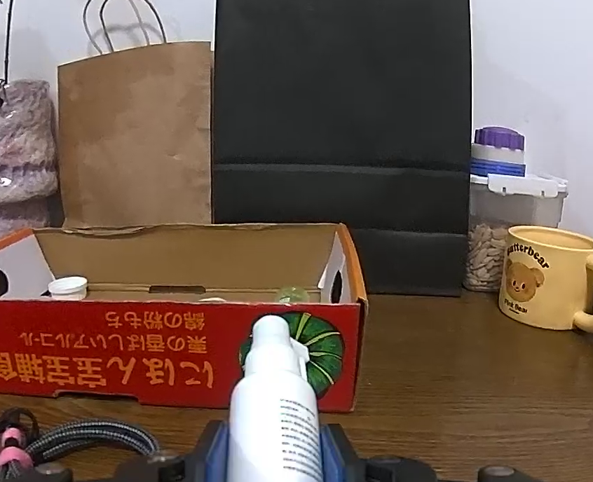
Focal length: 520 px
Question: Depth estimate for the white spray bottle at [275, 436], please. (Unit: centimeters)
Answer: 12.0 centimeters

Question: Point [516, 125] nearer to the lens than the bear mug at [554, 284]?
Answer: no

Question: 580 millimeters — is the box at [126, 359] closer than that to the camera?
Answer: yes

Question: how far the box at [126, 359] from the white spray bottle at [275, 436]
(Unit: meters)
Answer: 0.203 meters

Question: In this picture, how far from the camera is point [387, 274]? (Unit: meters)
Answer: 0.525 meters

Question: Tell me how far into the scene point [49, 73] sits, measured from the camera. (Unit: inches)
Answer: 25.0 inches

